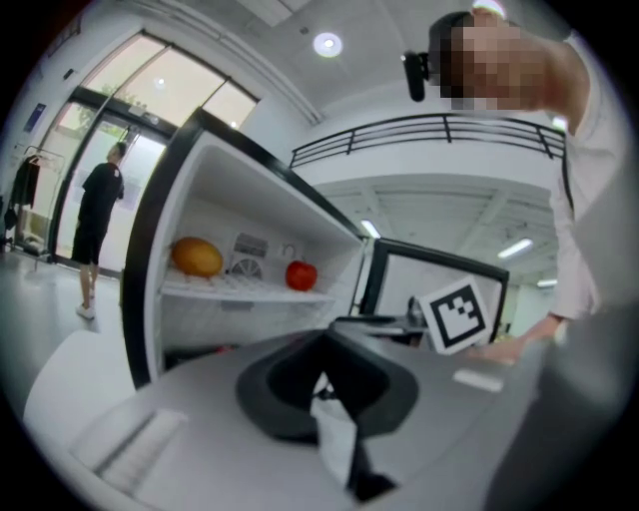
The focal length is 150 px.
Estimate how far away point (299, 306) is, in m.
0.45
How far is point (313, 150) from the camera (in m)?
2.73
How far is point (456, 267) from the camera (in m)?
0.30
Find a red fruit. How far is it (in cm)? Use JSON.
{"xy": [301, 273], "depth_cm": 34.6}
